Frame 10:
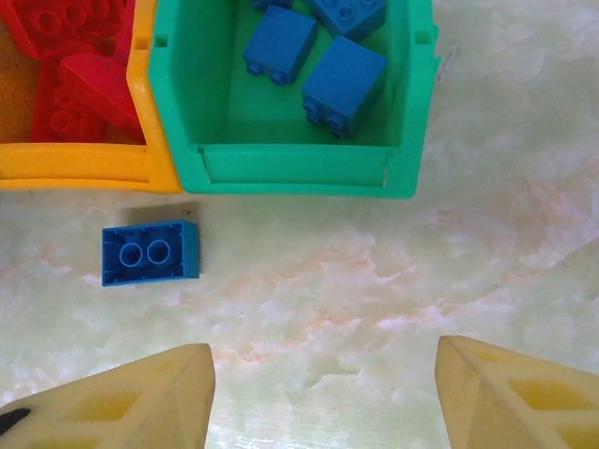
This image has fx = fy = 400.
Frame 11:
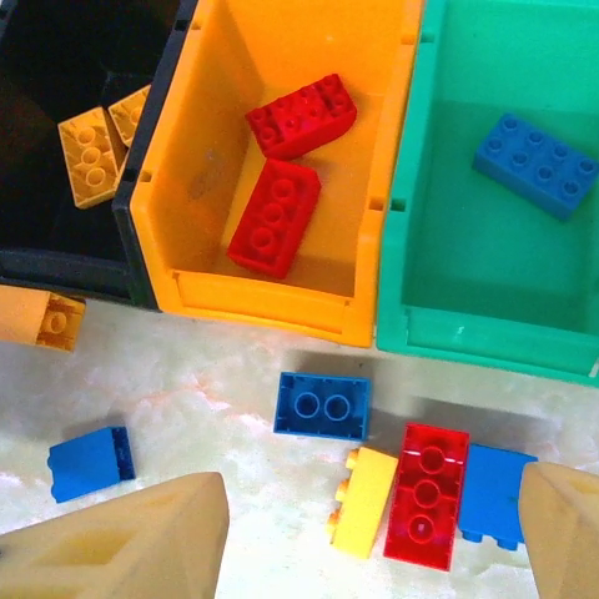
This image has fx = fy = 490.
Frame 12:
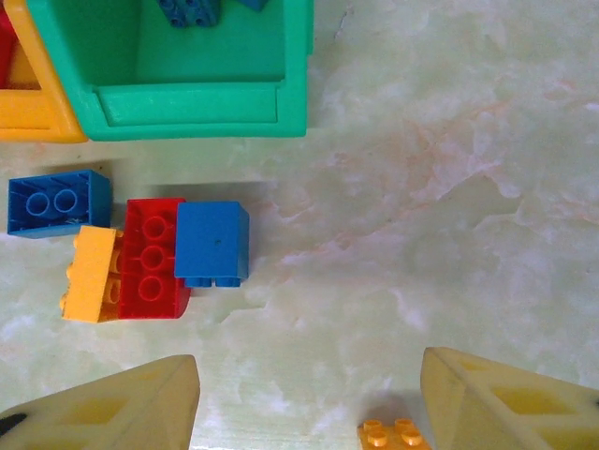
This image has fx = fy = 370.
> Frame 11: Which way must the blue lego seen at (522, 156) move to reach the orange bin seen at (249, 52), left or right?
left
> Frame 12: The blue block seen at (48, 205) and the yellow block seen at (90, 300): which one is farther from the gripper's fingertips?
blue block
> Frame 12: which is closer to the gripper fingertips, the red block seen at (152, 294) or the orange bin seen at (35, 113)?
red block
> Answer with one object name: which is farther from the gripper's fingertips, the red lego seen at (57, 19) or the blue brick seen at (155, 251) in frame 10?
red lego
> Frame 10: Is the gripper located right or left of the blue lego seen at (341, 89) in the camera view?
left
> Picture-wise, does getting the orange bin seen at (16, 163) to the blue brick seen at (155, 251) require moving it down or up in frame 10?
down
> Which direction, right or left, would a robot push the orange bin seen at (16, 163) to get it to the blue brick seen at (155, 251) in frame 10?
right
